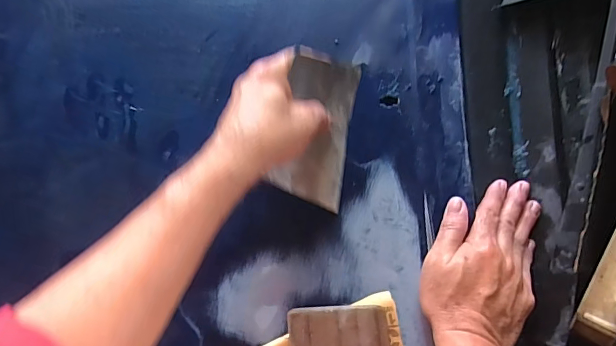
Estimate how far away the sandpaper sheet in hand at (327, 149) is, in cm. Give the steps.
Edge pixels: (332, 59), (299, 198)
Physical size ≈ 13.7 cm
Apparent size = √((332 − 299)² + (198 − 59)²) = 143 px
Focal length ≈ 430 px
Distance from the camera = focal length × physical size / apparent size = 430 × 13.7 / 143 = 41.2 cm
